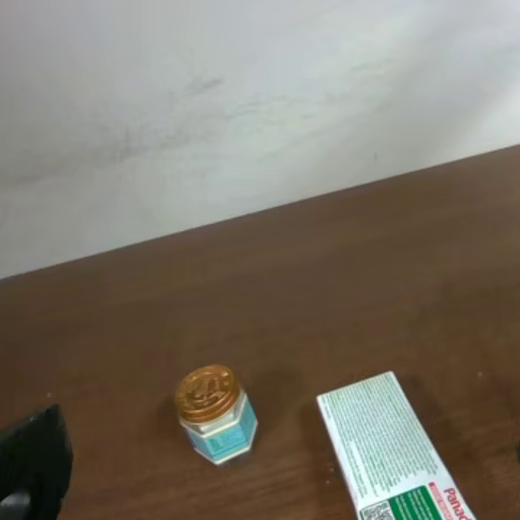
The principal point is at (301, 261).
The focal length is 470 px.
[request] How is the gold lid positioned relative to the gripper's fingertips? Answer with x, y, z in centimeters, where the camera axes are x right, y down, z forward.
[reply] -4.9, 5.5, 18.0
